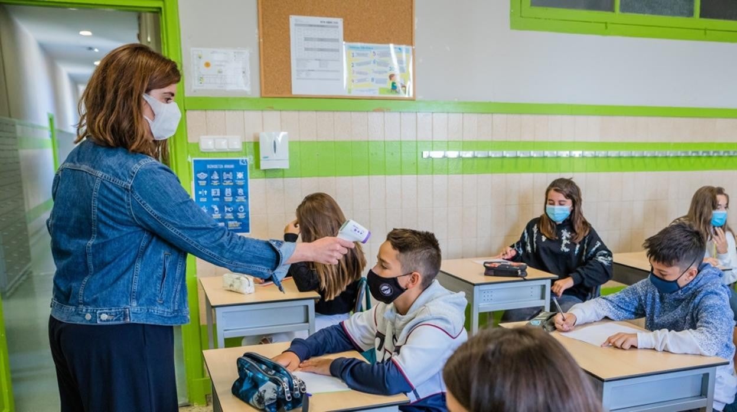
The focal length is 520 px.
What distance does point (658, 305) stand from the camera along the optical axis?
224 centimetres

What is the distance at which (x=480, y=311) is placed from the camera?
3145mm

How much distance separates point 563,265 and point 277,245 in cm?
254

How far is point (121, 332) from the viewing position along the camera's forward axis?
1390 mm

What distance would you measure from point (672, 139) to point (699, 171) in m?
0.42

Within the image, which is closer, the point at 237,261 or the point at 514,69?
the point at 237,261

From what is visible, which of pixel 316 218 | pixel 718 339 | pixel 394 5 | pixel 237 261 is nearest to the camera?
pixel 237 261

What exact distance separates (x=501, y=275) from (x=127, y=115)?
8.02 feet

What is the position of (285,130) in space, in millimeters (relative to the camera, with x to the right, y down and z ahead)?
(-552, -501, 3451)

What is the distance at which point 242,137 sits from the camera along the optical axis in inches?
133

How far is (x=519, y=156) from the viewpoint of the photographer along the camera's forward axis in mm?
3980

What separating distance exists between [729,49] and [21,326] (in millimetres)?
6617

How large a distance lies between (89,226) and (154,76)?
440mm

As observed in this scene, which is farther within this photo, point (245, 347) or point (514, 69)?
point (514, 69)

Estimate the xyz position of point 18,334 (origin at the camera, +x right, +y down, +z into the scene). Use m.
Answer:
(-2.98, 1.09, 4.41)

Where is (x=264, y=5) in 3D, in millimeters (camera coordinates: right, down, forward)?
(-665, -1283, 3311)

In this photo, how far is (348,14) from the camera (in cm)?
348

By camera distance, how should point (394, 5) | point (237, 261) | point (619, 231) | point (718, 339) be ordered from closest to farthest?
1. point (237, 261)
2. point (718, 339)
3. point (394, 5)
4. point (619, 231)

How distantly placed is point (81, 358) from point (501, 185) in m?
3.20

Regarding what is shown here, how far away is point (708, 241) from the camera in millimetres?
3580

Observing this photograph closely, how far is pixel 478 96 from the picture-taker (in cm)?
384

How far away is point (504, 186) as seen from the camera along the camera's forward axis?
399cm
